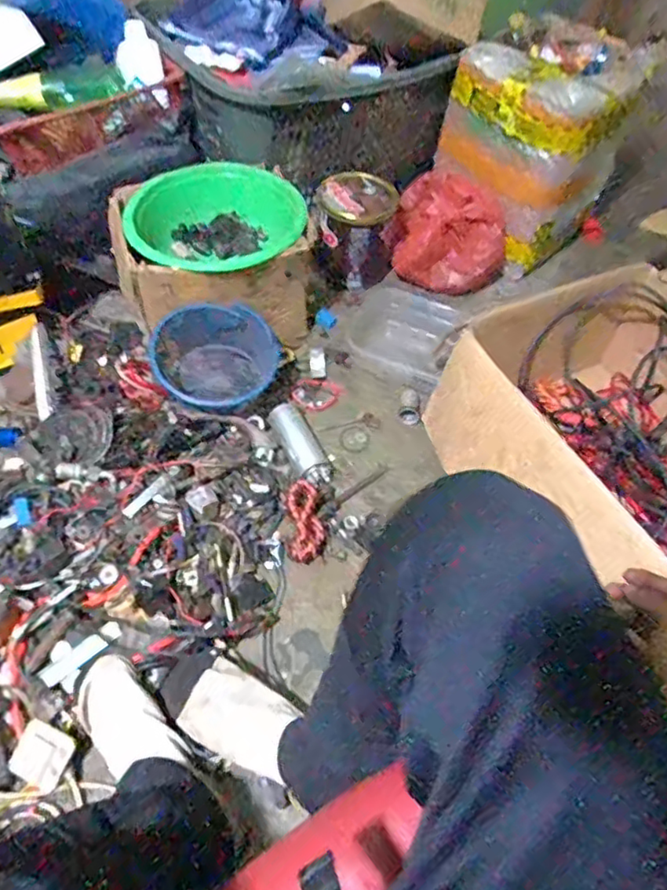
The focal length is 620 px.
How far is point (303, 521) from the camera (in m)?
0.851
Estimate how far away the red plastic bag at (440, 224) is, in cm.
122.4
